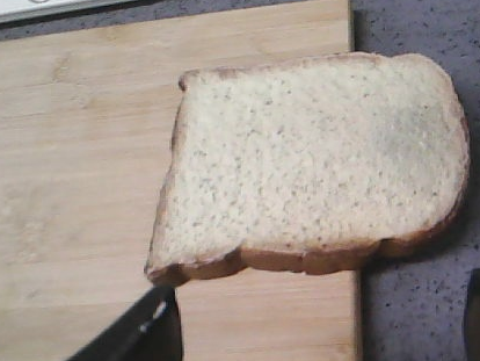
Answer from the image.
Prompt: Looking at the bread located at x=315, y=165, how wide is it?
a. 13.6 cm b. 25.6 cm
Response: a. 13.6 cm

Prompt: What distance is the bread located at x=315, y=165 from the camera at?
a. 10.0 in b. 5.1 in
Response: a. 10.0 in

